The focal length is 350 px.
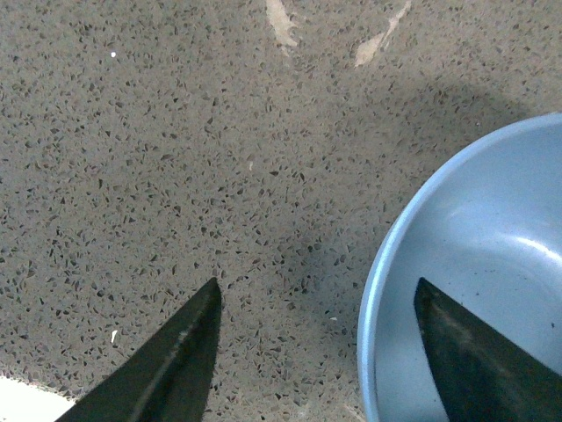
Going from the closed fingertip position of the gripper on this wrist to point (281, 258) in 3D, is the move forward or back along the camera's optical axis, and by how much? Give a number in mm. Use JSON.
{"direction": "forward", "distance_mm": 39}

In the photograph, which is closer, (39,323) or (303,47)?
(39,323)

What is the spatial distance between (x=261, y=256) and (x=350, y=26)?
0.372 ft

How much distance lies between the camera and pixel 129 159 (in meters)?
0.143

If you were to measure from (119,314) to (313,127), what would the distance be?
4.27 inches

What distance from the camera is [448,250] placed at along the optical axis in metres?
0.142

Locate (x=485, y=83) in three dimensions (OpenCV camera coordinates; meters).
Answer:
(0.095, -0.061, 0.162)

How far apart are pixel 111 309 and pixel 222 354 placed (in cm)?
4.6

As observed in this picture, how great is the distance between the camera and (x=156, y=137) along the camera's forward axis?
0.478ft

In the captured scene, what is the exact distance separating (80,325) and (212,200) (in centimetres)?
6.9

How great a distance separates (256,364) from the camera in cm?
13.4

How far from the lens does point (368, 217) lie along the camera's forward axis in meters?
0.146

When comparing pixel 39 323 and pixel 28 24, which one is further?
pixel 28 24

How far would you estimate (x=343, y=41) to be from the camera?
6.30 inches

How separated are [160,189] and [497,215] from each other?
0.444ft

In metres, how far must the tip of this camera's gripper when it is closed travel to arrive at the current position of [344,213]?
0.053

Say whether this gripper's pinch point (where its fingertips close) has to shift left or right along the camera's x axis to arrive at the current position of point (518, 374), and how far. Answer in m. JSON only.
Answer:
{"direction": "right", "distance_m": 0.035}

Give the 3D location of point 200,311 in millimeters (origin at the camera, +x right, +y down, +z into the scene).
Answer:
(-19, 23, 83)

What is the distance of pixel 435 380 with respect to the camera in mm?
88

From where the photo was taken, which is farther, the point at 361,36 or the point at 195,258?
the point at 361,36

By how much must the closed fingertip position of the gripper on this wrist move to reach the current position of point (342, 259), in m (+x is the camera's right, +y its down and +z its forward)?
(0.016, -0.004, 0.041)

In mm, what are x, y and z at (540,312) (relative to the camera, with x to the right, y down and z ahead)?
(108, 40, 144)

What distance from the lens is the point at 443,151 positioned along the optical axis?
0.505 ft

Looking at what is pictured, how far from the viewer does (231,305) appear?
137 mm

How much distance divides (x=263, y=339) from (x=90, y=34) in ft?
0.489
